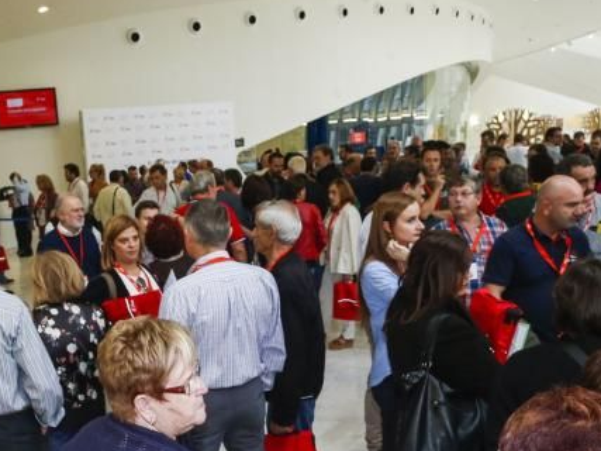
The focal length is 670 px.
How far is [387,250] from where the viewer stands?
11.3 feet

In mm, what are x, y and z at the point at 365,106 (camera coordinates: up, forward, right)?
(2907, 17945, 1431)

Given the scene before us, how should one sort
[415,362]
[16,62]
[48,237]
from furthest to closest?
[16,62] → [48,237] → [415,362]

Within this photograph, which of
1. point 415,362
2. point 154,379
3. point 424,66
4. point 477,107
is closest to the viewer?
point 154,379

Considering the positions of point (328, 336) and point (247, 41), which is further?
point (247, 41)

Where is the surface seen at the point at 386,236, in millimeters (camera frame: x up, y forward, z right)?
(-62, 3411, 381)

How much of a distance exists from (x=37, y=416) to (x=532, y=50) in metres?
30.9

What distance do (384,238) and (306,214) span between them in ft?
7.05

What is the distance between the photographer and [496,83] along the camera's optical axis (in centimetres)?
3465

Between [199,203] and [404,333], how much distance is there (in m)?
0.89

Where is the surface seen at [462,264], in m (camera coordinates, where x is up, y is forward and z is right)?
(-0.14, 2.40, 0.51)

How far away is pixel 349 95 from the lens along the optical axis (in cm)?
1677

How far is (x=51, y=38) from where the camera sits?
41.9 ft

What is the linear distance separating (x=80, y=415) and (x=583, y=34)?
94.2 feet

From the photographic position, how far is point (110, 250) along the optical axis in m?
3.23

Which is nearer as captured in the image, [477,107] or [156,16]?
[156,16]

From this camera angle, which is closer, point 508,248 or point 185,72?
point 508,248

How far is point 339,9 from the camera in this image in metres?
16.3

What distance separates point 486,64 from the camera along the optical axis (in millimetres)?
25059

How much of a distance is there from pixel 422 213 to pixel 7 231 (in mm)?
8421

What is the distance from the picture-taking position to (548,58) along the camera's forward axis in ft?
109

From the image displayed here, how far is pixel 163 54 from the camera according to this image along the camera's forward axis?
1393 centimetres

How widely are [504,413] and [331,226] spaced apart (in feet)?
10.6
